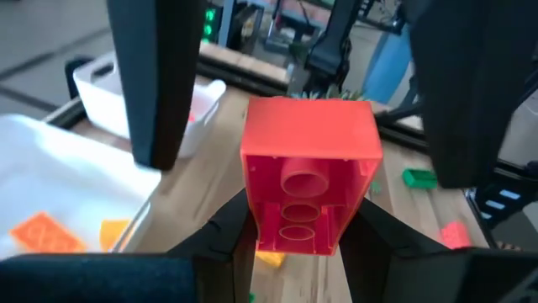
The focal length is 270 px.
Can you see the red block? Write 1 for yes and 0 for no. 1
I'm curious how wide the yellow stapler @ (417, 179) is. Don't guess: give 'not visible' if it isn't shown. not visible
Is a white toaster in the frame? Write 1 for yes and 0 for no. 0
Do you have the bins in sight? Write 1 for yes and 0 for no. 1
